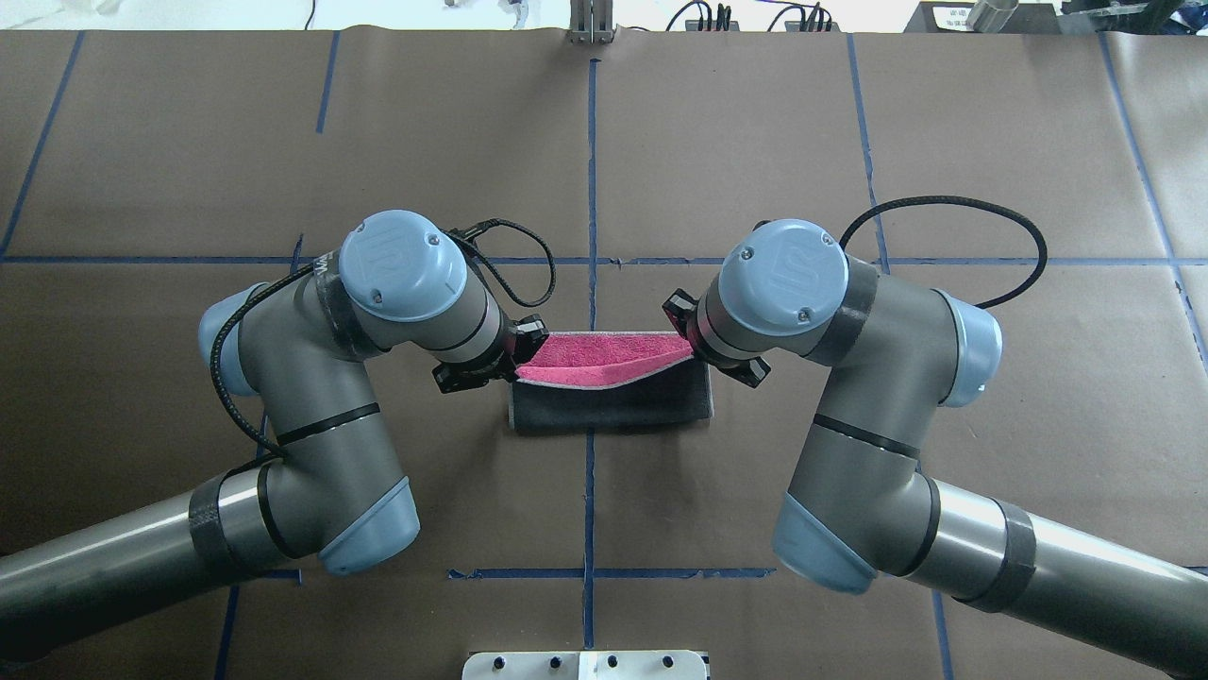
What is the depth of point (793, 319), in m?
0.425
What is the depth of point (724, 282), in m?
0.467
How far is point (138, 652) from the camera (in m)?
0.719
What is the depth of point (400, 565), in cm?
75.9
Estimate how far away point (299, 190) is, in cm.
93.1
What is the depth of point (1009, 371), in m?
0.848
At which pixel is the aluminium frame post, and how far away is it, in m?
(591, 21), 0.992 m
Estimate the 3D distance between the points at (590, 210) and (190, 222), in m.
0.554
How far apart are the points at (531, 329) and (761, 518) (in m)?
0.359
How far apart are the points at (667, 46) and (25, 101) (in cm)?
96.5
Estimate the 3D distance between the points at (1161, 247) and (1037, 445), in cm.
35.7
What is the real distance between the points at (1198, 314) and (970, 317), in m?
0.689
